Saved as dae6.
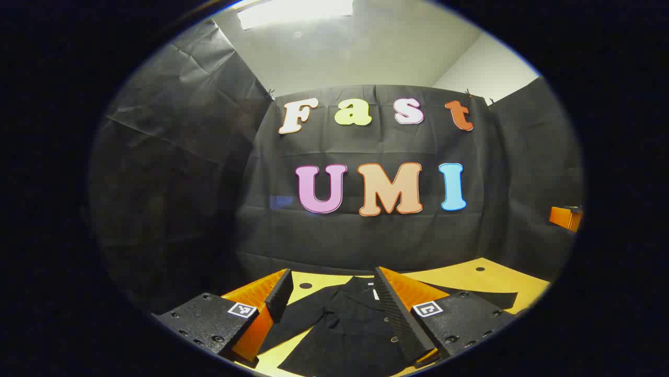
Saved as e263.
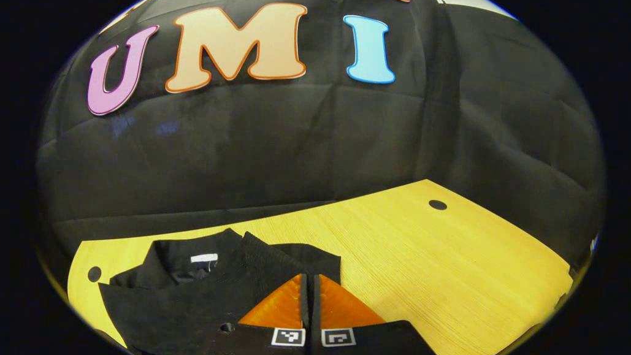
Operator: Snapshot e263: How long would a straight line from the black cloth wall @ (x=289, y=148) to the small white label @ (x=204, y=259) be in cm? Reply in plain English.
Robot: Straight line: 30.7 cm.
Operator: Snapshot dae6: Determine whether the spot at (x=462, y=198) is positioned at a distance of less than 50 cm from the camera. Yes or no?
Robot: No.
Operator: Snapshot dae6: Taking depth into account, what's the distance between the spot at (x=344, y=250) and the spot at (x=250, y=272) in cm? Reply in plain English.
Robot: The distance is about 63.3 cm.
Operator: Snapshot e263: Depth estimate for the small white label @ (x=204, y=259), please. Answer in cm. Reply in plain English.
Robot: Around 23.8 cm.
